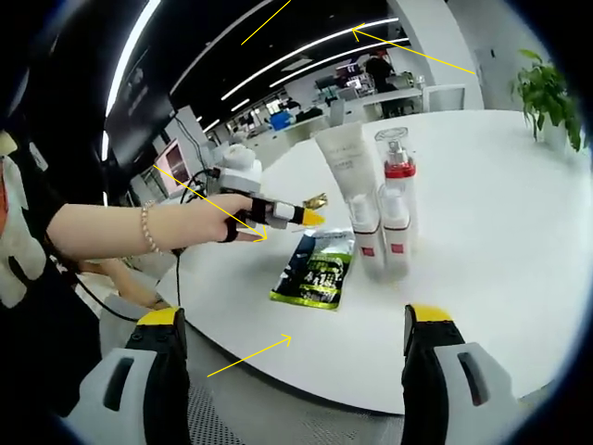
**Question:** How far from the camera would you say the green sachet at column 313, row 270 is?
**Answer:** Approximately 301 mm.

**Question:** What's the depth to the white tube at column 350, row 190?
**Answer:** Approximately 235 mm.

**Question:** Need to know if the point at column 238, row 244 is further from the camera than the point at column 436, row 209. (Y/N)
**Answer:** Y.

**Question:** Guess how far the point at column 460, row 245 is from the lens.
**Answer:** Approximately 205 mm.

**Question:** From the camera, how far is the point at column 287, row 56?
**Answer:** Approximately 3664 mm.

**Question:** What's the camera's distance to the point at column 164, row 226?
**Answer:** Approximately 204 mm.

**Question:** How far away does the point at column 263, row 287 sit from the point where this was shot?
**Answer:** Approximately 328 mm.

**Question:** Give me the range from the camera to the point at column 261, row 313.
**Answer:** Approximately 281 mm.

